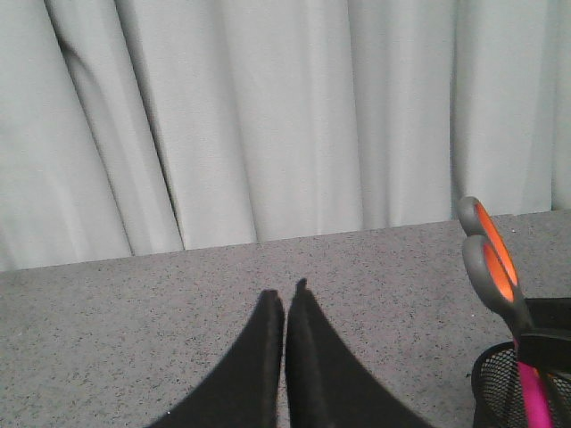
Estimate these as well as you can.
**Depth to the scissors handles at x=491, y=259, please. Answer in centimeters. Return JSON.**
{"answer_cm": 23.8}

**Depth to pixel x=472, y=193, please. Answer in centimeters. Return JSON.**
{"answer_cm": 65.0}

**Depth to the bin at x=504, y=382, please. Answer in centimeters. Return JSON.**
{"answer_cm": 29.4}

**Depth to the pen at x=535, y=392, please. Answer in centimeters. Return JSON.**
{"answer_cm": 22.8}

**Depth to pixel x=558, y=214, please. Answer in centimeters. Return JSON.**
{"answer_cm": 64.6}

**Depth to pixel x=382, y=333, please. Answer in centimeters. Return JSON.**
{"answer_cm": 46.1}

